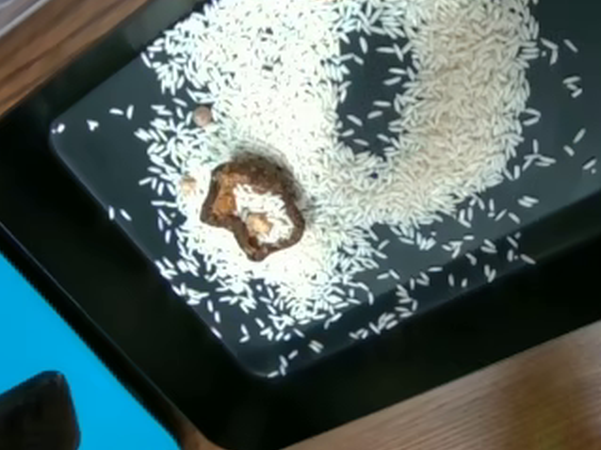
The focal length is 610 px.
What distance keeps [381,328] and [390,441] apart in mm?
79

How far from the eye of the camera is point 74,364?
0.347 m

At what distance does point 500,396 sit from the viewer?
0.307m

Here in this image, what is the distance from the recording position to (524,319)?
25.4 centimetres

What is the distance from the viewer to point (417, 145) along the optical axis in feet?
0.807

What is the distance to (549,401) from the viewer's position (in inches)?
11.93

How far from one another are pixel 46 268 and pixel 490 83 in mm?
197

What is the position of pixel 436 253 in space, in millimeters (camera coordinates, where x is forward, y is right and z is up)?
(269, 61, -12)

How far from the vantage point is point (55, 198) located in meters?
0.280

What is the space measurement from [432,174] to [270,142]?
0.069 metres

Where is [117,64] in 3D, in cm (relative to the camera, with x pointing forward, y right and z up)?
(25.5, -7.5, 6.6)

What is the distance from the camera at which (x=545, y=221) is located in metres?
0.253

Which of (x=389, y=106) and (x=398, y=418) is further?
(x=398, y=418)

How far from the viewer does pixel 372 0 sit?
0.222m

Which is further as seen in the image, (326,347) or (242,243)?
(326,347)

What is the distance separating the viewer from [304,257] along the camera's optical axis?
28.3 centimetres

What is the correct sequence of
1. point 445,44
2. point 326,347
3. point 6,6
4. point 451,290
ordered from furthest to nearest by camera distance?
point 326,347
point 451,290
point 6,6
point 445,44

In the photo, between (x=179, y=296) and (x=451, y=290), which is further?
(x=179, y=296)

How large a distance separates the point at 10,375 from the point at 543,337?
0.942 ft

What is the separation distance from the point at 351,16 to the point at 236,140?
0.235 ft

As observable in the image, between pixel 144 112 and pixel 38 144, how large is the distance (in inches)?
1.99

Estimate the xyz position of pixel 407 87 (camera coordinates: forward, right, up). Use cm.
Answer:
(23.5, 4.2, 5.4)

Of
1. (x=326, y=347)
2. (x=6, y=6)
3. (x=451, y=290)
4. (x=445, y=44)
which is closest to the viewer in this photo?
(x=445, y=44)
